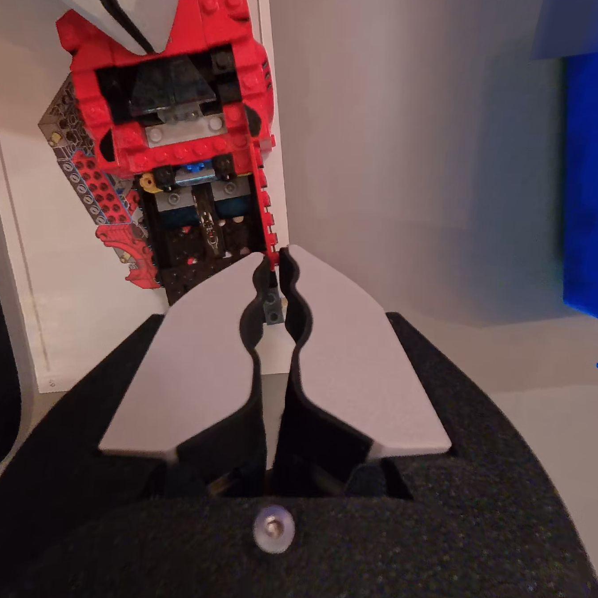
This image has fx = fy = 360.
What's the range from the camera to the booklet at x=6, y=178? I need it in centimetres. Leave out the unit. Answer: 14.8
What's the range from the camera to point x=435, y=426? I need it in centimetres. Leave out the unit. Answer: 7.0
What's the range from the camera to point x=547, y=219? I need it in centimetres. Leave out the unit. Answer: 17.4
What's the range from the camera to point x=107, y=6? I need it in centimetres. Leave out the unit. Answer: 9.3
